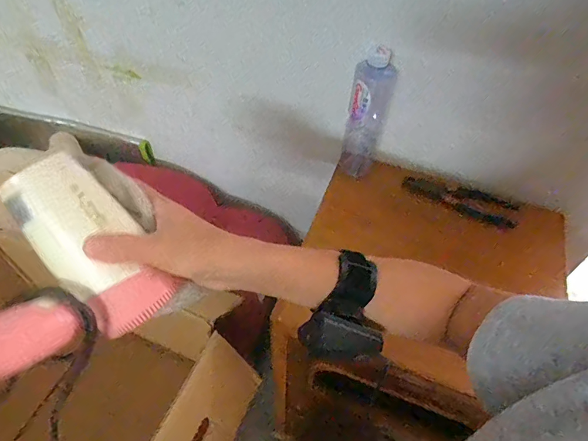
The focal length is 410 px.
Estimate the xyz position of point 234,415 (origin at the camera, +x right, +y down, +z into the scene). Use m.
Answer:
(-0.093, 0.305, 0.644)

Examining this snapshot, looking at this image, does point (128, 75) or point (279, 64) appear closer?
point (279, 64)

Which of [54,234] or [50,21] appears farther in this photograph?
[50,21]

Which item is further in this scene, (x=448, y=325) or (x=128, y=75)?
(x=128, y=75)

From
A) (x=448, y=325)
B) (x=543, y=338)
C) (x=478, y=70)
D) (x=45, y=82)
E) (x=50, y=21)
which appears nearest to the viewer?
(x=543, y=338)

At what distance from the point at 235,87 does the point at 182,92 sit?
0.406 ft

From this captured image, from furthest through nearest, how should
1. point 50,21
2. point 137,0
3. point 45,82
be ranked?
point 45,82, point 50,21, point 137,0

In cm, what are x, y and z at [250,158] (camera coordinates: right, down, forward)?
(-10.0, -14.1, 94.2)

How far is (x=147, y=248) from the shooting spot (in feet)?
0.956

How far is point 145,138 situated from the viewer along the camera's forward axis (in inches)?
38.71

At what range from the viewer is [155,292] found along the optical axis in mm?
309

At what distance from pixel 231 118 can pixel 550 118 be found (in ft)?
1.901

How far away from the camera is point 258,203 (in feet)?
3.408

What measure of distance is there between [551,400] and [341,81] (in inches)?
21.76

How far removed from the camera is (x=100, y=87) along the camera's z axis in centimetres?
89.3

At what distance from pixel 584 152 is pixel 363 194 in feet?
1.230

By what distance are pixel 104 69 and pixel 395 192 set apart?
0.648m

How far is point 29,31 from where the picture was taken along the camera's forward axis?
848mm

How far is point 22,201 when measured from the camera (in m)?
0.274

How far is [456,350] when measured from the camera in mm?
384

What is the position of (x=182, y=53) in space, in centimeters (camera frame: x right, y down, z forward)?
(-21.2, -31.8, 78.5)

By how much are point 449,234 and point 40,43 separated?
3.007 feet

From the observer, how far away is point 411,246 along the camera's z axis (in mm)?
830
